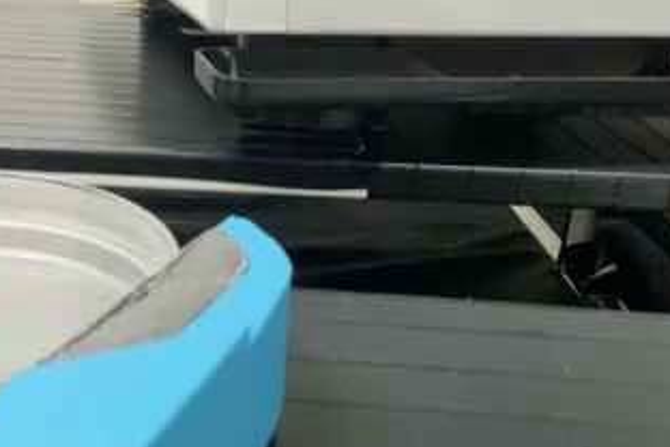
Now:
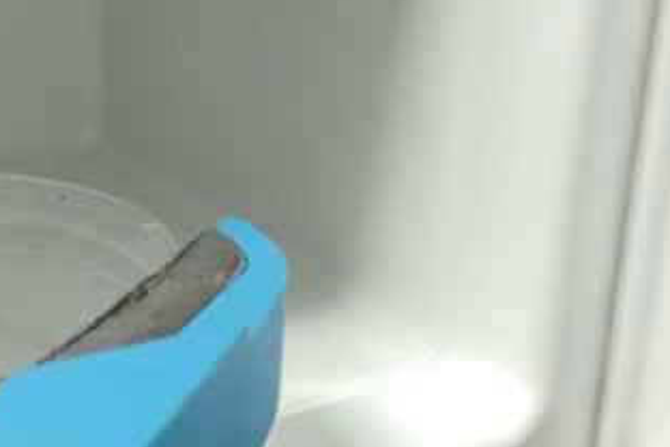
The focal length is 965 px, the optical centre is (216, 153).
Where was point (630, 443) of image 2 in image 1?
out of view
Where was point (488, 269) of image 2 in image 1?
out of view
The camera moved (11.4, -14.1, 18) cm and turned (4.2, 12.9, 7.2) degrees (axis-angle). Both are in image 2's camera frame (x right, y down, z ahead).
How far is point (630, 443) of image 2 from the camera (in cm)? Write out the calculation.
In image 1: out of view, so can't triangulate
Estimated depth ≈ 21.2 cm
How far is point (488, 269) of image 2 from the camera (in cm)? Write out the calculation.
In image 1: out of view, so can't triangulate
Estimated depth ≈ 23.6 cm
